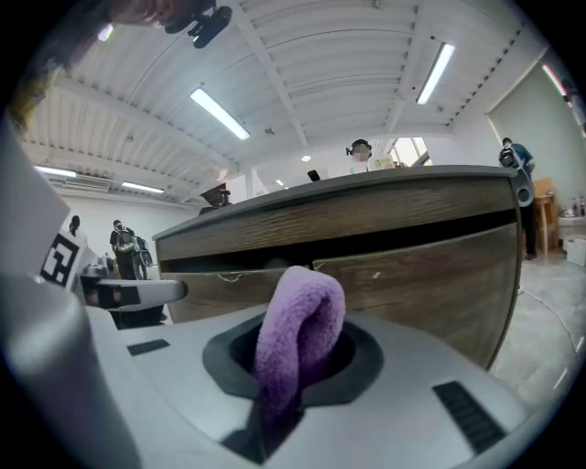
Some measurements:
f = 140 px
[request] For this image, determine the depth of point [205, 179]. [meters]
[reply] 3.590 m.
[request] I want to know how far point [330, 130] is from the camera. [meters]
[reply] 2.512 m.
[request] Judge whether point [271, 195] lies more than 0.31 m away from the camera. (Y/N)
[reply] N.
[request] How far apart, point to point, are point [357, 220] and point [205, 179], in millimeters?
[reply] 4735 mm.
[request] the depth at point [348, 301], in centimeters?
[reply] 15.4 cm.
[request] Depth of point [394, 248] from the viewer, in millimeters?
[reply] 142 mm.
